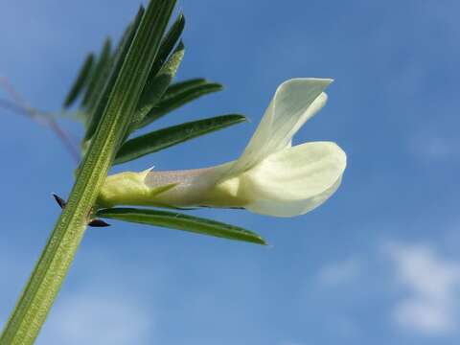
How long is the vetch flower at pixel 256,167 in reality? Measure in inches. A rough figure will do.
1 in

